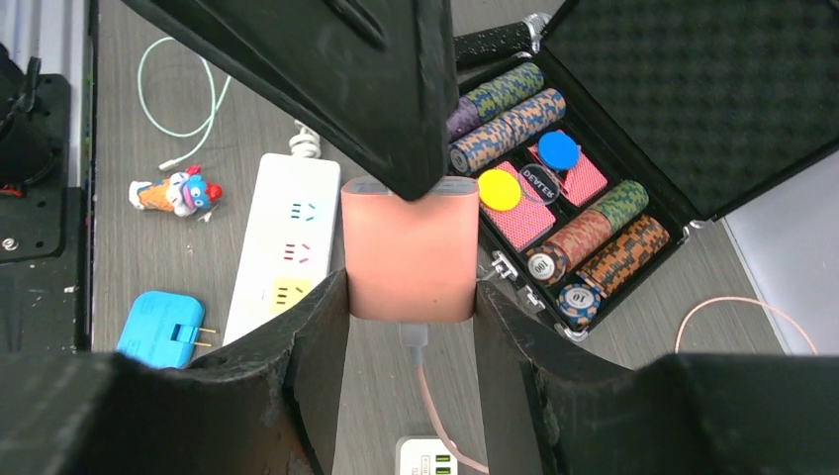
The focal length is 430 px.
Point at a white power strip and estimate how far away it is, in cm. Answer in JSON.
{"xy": [287, 247], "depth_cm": 39.8}
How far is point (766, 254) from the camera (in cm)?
51.8
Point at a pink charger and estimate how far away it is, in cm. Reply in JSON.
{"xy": [409, 237], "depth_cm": 12.8}
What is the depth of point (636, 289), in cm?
48.3
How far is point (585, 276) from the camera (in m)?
0.43
